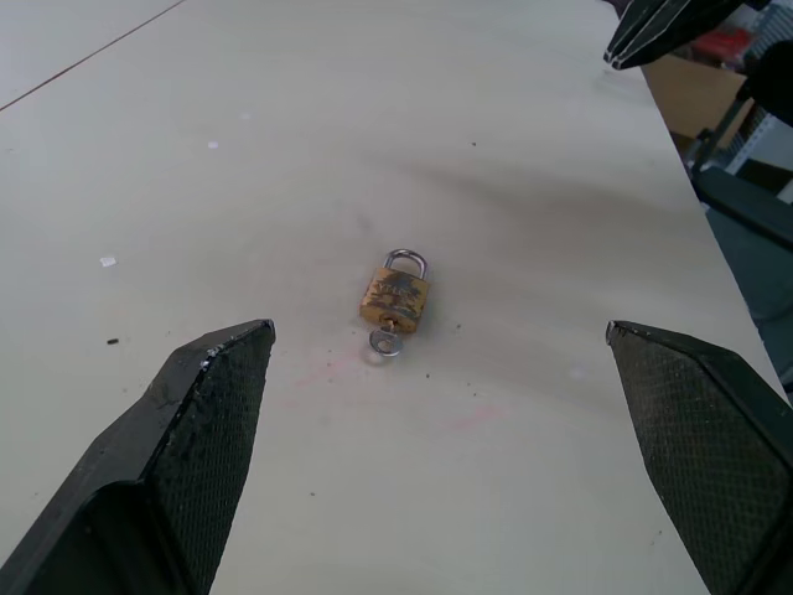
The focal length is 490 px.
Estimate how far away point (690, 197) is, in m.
0.31
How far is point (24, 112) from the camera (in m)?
0.24
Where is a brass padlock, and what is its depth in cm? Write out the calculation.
Pixel: (394, 298)
Edges: (368, 289), (420, 313)
Apparent size = sqrt((420 - 368)**2 + (313 - 289)**2) = 57 px
Real size ~ 2.2 cm
Distance from the camera = focal length * real size / apparent size = 490 * 2.2 / 57 = 18.9 cm
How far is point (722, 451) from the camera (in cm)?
6.6
